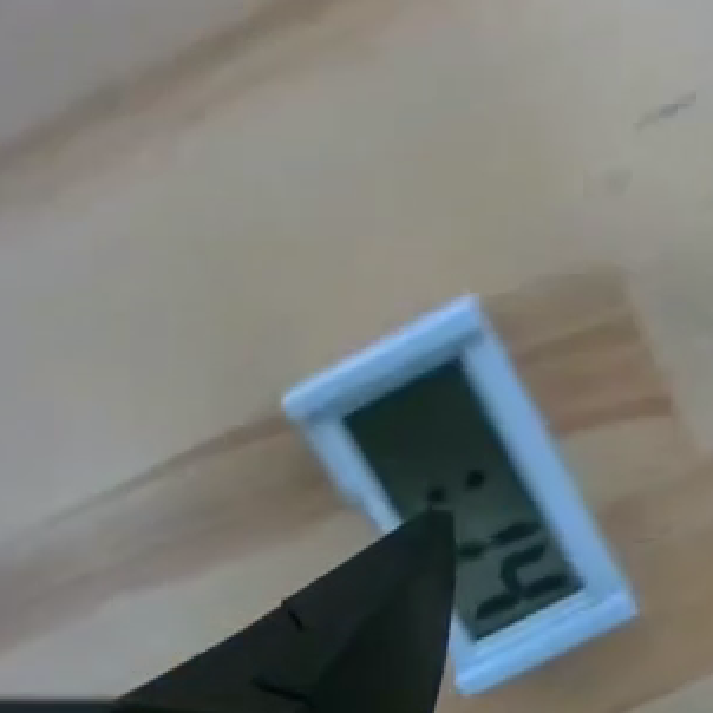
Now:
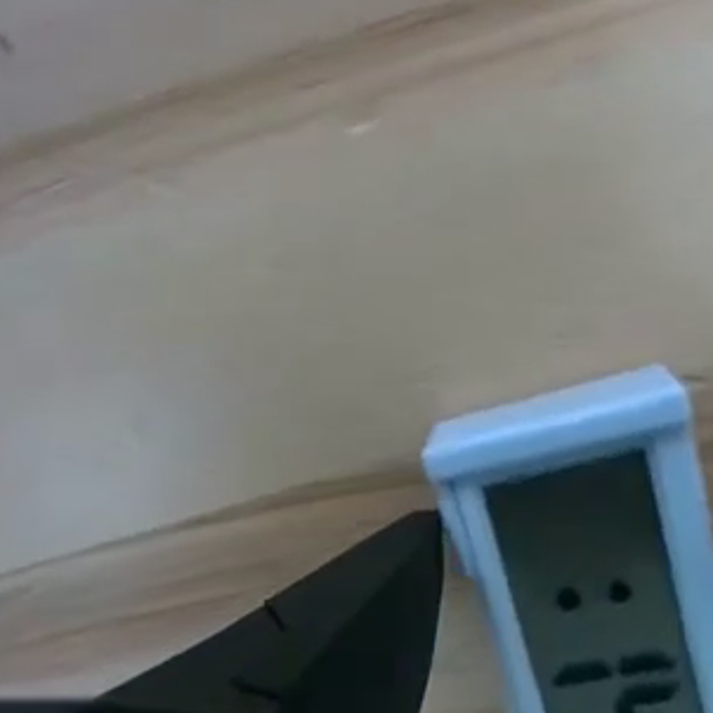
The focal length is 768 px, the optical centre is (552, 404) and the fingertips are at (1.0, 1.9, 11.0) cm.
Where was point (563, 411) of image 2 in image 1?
[386, 342]
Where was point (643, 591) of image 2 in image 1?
[492, 473]
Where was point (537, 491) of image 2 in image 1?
[384, 412]
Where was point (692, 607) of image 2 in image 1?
[535, 482]
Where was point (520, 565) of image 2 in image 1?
[390, 474]
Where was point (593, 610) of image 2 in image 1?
[458, 498]
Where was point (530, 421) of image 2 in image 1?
[361, 355]
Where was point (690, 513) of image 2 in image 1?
[514, 404]
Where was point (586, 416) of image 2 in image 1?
[404, 341]
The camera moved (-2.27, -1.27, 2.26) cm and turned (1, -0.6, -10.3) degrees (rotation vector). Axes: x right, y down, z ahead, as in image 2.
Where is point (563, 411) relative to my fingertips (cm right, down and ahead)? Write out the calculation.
Match in image 1: (386, 342)
Lens distortion: small
Corrected for the turn = (386, 342) rotated by (-1, 0.6, 10.3) degrees = (407, 328)
Parallax in x = 407 - 563 = -156 px
Pixels from centre = 407 - 552 = -145 px
Depth = (focal length × move right - pixels from centre × move ahead) / parallax = (768 × (-2.27) - (-145) × 2.26) / (-156) = (-1743.36 - (-327.7)) / (-156) = -1415.66 / (-156) = 9.1 cm
Right of the camera = (x - centre x) × depth / focal length = (563 - 552) × 9.1 / 768 = 0.1 cm
Down from the camera = (y - centre y) × depth / focal length = (411 - 404) × 9.1 / 768 = 0.1 cm
Offset = (right, down, depth) - fingertips = (0.1, 0.1, 9.1) - (1.0, 1.9, 11.0) = (-0.9, -1.8, -1.9) cm
Is that point where the fingertips would close? no
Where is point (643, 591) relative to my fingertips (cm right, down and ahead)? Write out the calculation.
Match in image 1: (492, 473)
Lens distortion: small
Corrected for the turn = (492, 473) rotated by (-1, 0.6, 10.3) degrees = (487, 475)
Parallax in x = 487 - 643 = -156 px
Pixels from centre = 487 - 552 = -65 px
Depth = (focal length × move right - pixels from centre × move ahead) / parallax = (768 × (-2.27) - (-65) × 2.26) / (-156) = (-1743.36 - (-146.9)) / (-156) = -1596.46 / (-156) = 10.2 cm
Right of the camera = (x - centre x) × depth / focal length = (643 - 552) × 10.2 / 768 = 1.2 cm
Down from the camera = (y - centre y) × depth / focal length = (591 - 404) × 10.2 / 768 = 2.5 cm
Offset = (right, down, depth) - fingertips = (1.2, 2.5, 10.2) - (1.0, 1.9, 11.0) = (0.2, 0.6, -0.8) cm
Is that point where the fingertips would close? yes
